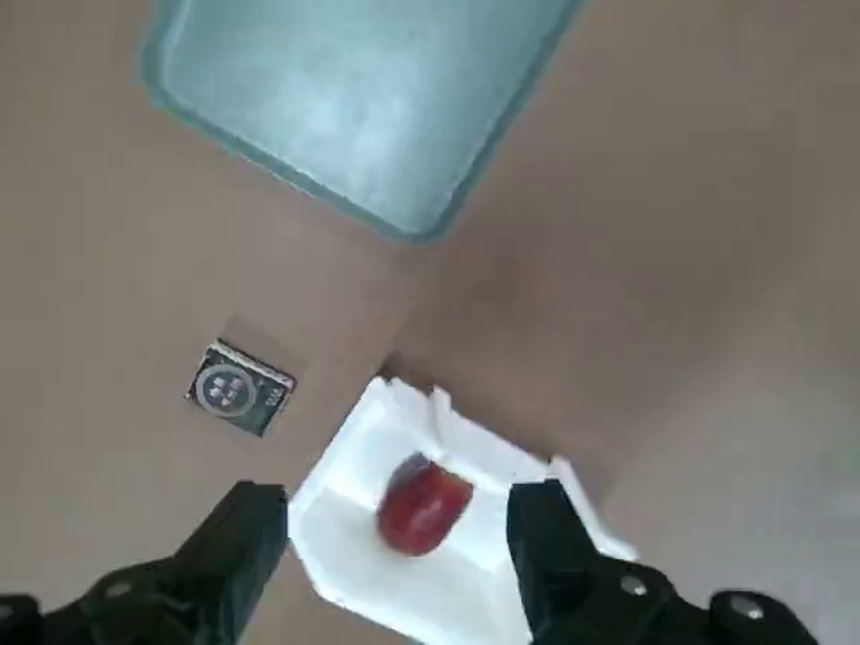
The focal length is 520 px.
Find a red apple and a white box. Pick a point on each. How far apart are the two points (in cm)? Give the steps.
Red apple: pixel (423, 500), depth ≈ 42.2 cm
White box: pixel (470, 591), depth ≈ 47.6 cm
Offset in the image plane ≈ 11.1 cm
Depth offset = 47.6 - 42.2 = 5.4 cm
Distance = sqrt(offset in the image plane^2 + depth offset^2) = sqrt(11.1^2 + 5.4^2) = 12.3 cm
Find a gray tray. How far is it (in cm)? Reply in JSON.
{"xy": [355, 100], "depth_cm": 38.8}
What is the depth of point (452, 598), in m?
0.45
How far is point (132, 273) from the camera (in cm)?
41.7
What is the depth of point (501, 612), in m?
0.47
